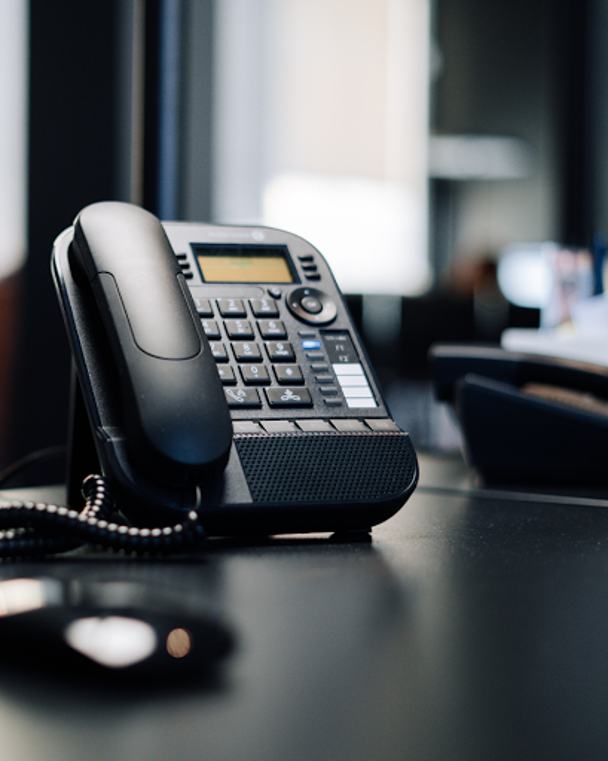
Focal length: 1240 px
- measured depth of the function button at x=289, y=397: 669 mm
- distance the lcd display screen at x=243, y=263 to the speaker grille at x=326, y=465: 151 mm
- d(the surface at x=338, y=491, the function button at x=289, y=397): 65 mm
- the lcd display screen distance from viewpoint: 727 mm
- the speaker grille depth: 638 mm
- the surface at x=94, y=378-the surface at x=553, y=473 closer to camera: the surface at x=94, y=378
